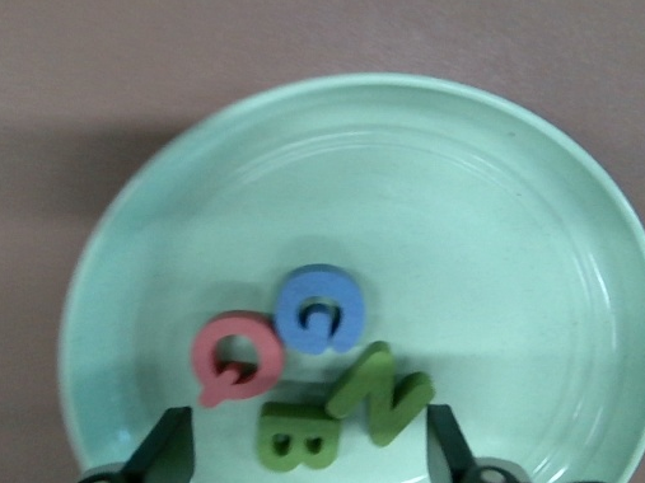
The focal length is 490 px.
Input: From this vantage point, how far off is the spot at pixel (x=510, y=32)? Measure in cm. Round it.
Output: 16
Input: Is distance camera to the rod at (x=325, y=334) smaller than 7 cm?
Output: No rod in this image.
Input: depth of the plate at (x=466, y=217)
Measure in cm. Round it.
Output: 17
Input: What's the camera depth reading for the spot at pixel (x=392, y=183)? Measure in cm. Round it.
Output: 17
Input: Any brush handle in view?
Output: No.
